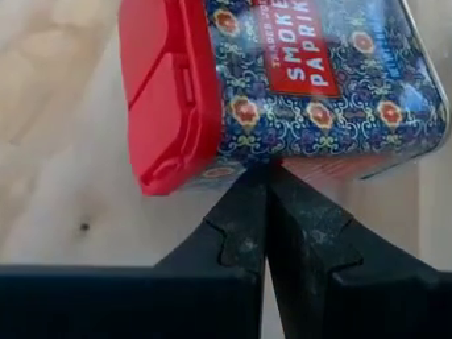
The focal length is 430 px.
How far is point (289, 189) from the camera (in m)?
0.087
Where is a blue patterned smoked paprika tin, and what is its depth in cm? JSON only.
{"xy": [323, 66], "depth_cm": 11.0}
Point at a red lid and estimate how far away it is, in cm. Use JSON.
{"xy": [170, 66], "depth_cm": 10.3}
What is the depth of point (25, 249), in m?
0.135
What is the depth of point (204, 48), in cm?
10.2
